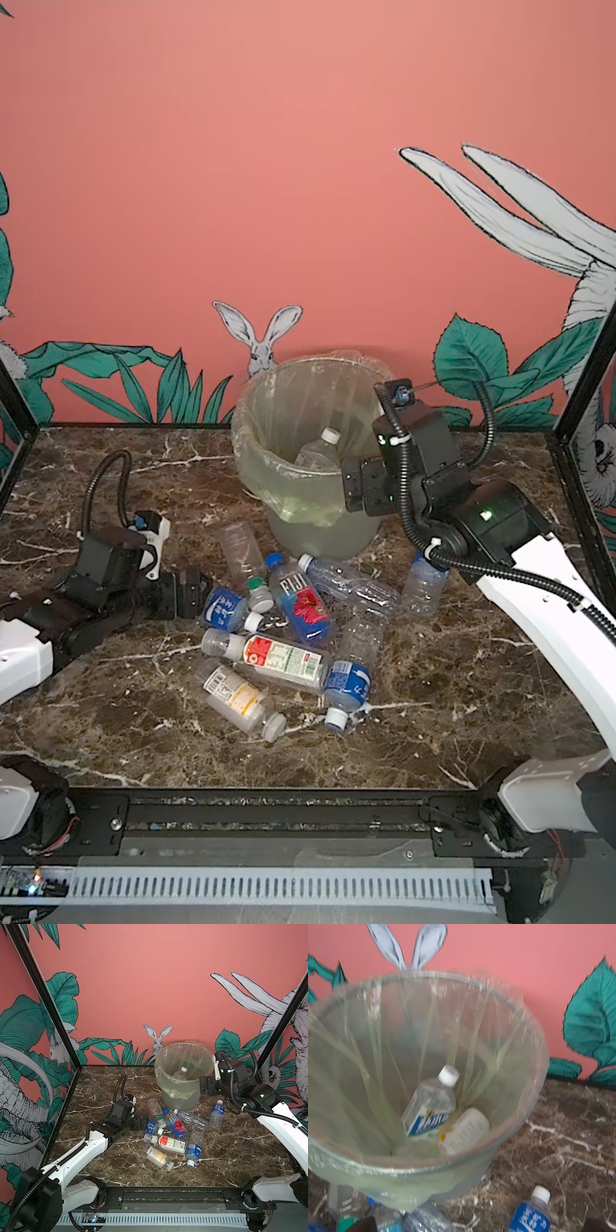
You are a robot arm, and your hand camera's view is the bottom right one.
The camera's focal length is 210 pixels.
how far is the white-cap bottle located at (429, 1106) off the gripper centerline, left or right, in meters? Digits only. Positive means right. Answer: -0.075
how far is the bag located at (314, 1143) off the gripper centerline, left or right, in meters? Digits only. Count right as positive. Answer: -0.125
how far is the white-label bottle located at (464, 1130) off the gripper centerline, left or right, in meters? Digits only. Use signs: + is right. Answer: -0.020
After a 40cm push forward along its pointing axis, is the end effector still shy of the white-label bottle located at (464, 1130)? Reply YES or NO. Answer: NO
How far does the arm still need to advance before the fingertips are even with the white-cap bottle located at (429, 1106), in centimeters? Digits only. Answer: 25.5
